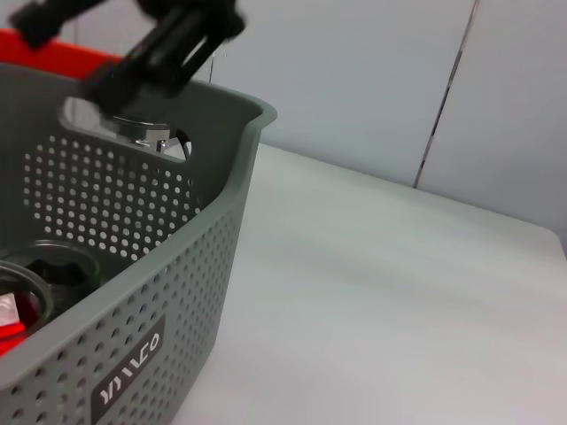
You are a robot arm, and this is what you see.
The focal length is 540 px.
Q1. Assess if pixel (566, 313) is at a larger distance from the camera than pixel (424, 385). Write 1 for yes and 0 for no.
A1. 1

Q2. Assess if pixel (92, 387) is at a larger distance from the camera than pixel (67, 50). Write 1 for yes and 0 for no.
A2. 0

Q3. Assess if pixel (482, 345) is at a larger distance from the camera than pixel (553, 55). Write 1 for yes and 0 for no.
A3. 0

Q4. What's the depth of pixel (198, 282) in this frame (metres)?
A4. 0.302

